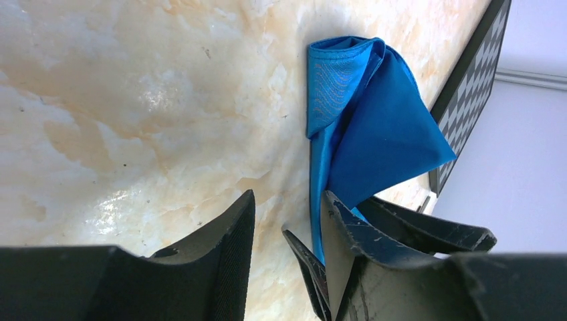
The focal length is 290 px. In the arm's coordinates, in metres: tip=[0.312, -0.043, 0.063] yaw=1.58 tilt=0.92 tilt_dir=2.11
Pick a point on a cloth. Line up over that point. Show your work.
Cloth: pixel (378, 143)
Where the gripper would land: (228, 168)
Offset right in the image: about 0.115 m
Offset up in the image: about -0.007 m (as if seen from straight overhead; perspective puts the point's pixel above the landing spot)
Image right, in the arm's axes = (cos(yaw), sin(yaw)) = (cos(1.58), sin(1.58)) = (-0.009, 1.000)
Image up, in the arm's axes = (-sin(yaw), cos(yaw)) = (-1.000, -0.009)
Move = offset right * image right + offset up * image up = 0.115 * (-0.009, 1.000) + (-0.007) * (-1.000, -0.009) = (0.006, 0.115) m
New position = tip + move = (0.312, -0.043) + (0.006, 0.115) = (0.318, 0.072) m
Distance to move = sqrt(0.006^2 + 0.115^2) = 0.115 m
Lined up to begin with (within 0.02 m)? 0.115 >= 0.02, so no
